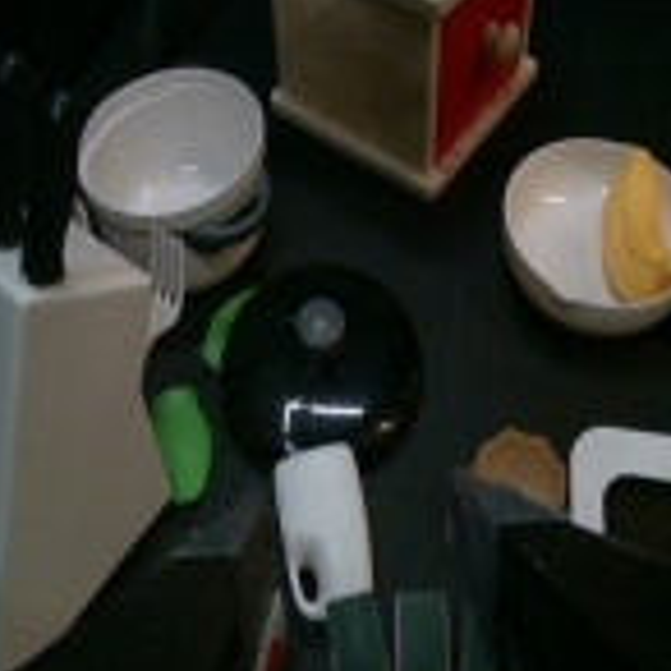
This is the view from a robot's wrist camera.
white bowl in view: Yep
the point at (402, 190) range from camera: 409 millimeters
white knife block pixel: (16, 383)
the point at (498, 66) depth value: 425 millimeters
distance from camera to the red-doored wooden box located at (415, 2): 358 millimeters
